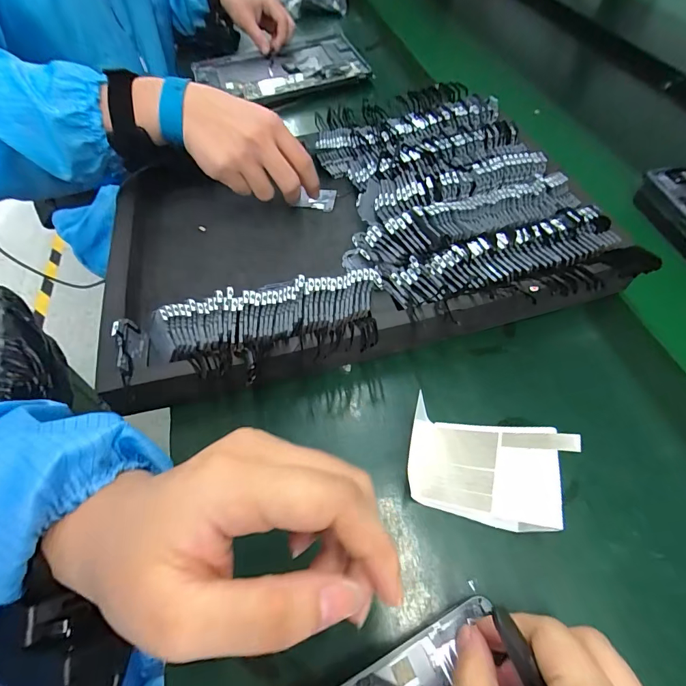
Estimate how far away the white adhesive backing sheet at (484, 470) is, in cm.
24.8
